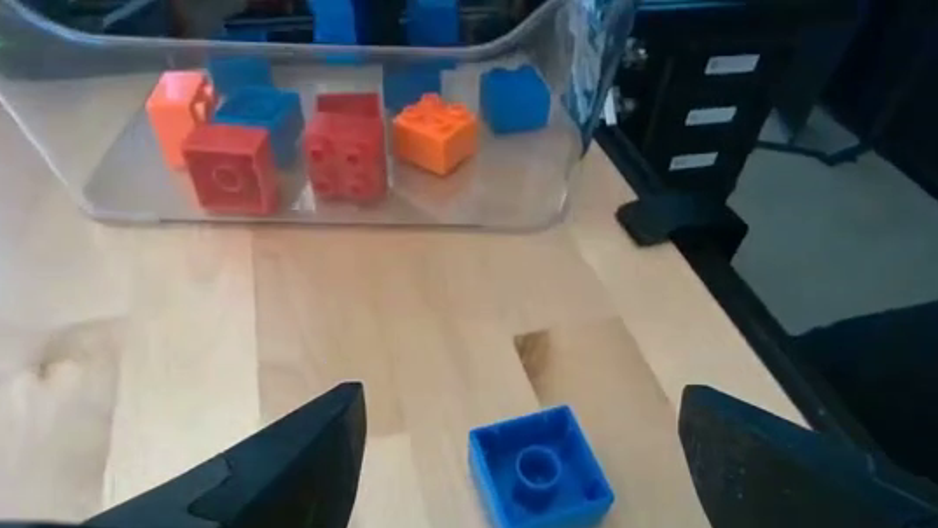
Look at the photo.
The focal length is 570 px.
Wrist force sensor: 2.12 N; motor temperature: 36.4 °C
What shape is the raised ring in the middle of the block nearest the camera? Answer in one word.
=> Round
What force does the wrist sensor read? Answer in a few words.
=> 2.12 N
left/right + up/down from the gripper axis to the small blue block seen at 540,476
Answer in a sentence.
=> The horizontal and vertical correction to target the small blue block seen at 540,476 is 0.4 inches right and 1.7 inches down.
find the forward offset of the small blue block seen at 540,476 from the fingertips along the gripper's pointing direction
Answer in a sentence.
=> For the fingertips to be even with the small blue block seen at 540,476, the arm must advance 1.7 inches.
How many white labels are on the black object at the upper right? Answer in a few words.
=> Three labels
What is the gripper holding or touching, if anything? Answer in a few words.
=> Nothing
